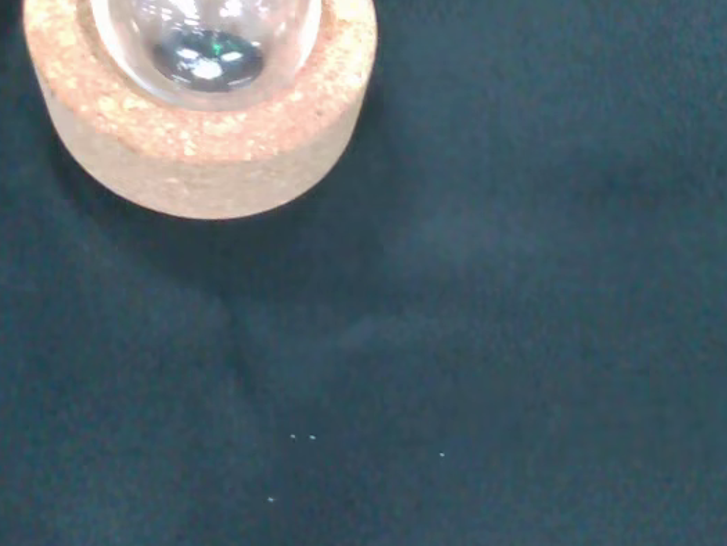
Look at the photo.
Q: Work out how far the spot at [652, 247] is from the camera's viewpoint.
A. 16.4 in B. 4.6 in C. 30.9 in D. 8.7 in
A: D
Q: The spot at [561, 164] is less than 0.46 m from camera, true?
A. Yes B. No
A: A
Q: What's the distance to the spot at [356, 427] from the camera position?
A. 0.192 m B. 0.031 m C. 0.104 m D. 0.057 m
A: A
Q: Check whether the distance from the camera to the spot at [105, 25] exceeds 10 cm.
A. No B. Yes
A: B
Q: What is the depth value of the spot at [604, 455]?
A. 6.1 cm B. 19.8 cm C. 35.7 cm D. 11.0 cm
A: B
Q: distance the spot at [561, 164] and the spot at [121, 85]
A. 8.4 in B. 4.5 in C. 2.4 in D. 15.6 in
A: B
